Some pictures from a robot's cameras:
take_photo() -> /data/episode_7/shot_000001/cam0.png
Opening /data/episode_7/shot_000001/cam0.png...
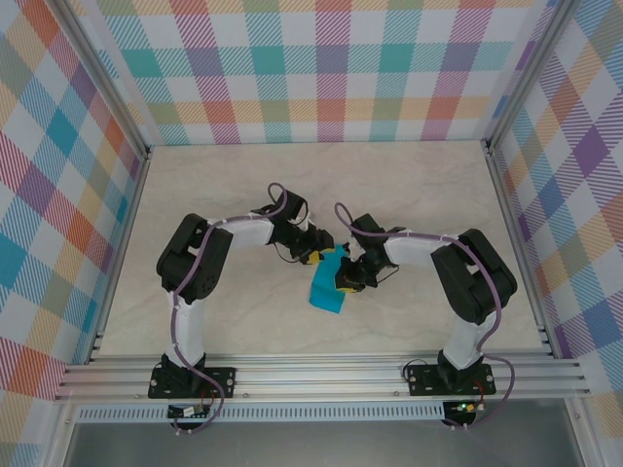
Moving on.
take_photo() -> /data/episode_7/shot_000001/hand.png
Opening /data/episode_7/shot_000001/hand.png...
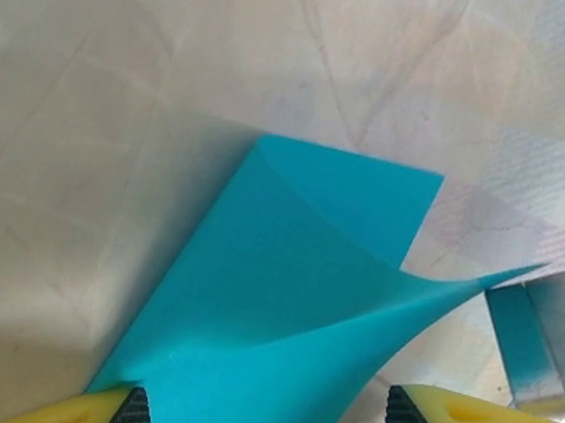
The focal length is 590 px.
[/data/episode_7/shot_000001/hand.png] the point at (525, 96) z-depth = 17.8 centimeters
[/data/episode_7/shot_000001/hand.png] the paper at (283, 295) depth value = 11.1 centimeters
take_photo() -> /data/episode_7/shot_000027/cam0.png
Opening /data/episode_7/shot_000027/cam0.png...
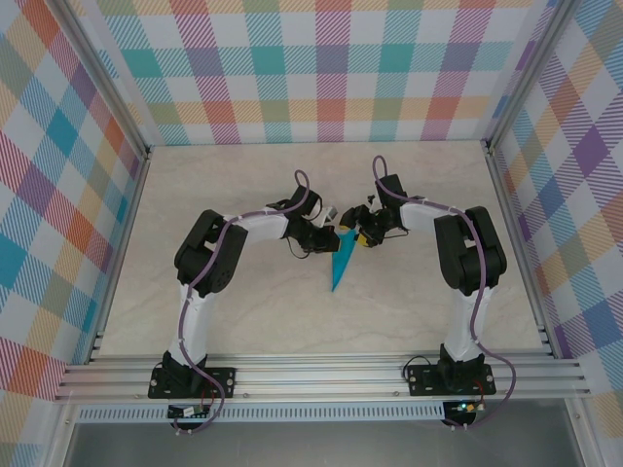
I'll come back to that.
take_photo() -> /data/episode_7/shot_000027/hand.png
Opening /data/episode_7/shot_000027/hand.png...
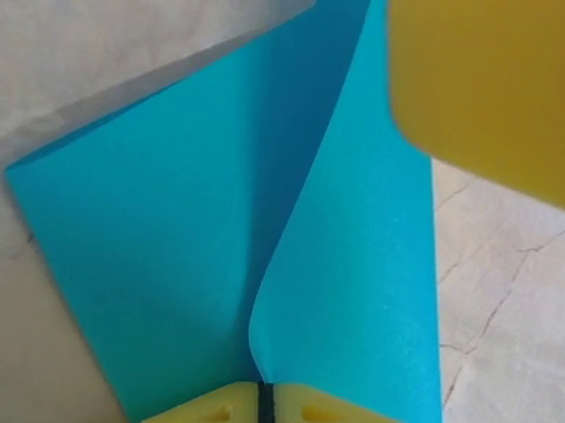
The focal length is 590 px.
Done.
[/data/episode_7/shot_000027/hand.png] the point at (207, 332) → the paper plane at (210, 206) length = 1.9 centimeters
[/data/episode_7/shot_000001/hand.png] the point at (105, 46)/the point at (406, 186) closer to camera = the point at (105, 46)
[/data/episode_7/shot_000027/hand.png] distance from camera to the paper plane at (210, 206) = 8.2 centimeters
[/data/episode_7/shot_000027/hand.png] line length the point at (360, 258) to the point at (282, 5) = 4.6 centimeters
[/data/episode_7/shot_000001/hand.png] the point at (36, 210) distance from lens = 6.6 centimeters
